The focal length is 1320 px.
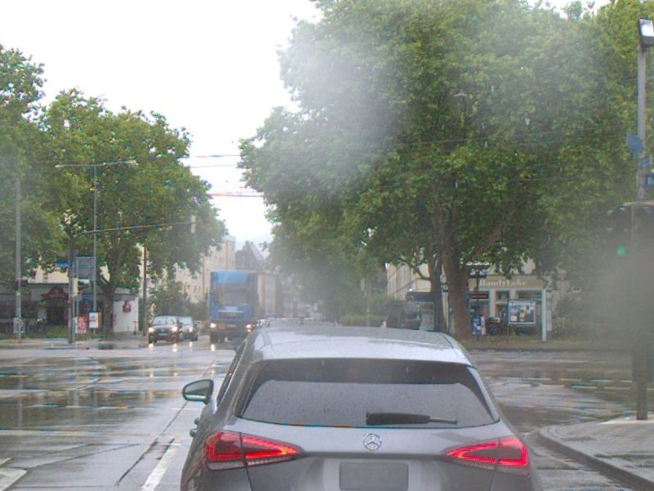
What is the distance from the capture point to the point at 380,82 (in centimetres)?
6121

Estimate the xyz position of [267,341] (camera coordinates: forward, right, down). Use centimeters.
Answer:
(577, -26, 40)

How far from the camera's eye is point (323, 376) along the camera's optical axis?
5.83 meters

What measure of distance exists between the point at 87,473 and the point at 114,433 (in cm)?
706

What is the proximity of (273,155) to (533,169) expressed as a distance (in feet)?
55.2

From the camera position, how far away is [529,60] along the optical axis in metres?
60.4

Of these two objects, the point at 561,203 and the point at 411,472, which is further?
the point at 561,203

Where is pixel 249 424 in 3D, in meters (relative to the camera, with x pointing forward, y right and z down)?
(5.80, -0.34, 0.75)

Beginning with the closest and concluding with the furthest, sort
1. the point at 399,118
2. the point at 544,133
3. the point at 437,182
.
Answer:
the point at 544,133
the point at 437,182
the point at 399,118

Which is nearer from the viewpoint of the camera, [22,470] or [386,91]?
[22,470]

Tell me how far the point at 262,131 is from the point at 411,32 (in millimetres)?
9516

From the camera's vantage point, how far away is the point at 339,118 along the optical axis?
218 feet

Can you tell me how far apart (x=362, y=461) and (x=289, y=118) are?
62.9 meters

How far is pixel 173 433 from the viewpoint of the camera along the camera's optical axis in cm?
575

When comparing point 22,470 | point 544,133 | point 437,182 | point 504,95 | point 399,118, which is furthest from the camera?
point 399,118

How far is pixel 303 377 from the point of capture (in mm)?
5881

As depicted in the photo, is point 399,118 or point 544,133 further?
point 399,118

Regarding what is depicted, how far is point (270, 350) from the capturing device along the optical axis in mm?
5916

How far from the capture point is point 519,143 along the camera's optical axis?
72991 millimetres

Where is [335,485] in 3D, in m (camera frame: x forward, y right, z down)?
(5.85, 0.04, 1.02)

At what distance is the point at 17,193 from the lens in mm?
77699

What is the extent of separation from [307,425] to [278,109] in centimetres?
6302

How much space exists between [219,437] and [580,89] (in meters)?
56.1
